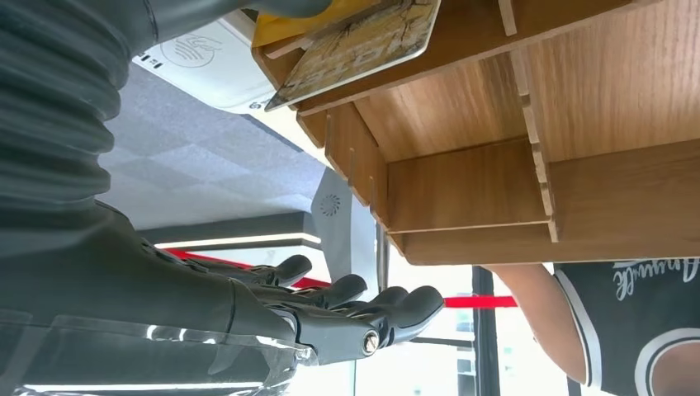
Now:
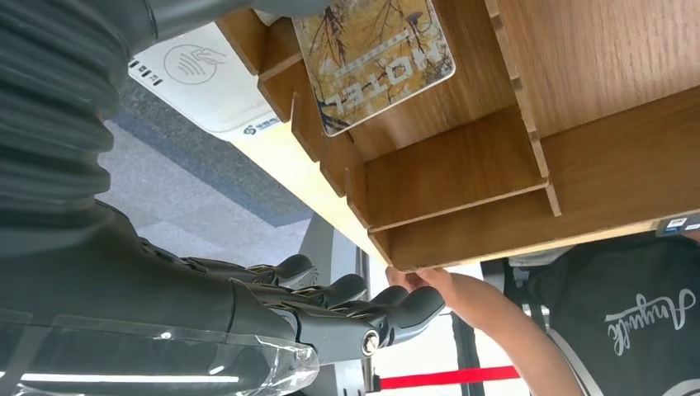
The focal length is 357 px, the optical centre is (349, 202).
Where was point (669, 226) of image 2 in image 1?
hidden
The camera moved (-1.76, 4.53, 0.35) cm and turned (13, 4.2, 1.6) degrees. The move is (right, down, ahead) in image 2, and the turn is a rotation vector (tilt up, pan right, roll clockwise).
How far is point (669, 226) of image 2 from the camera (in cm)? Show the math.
Match in image 1: hidden, so can't triangulate
Depth ~ 46.2 cm
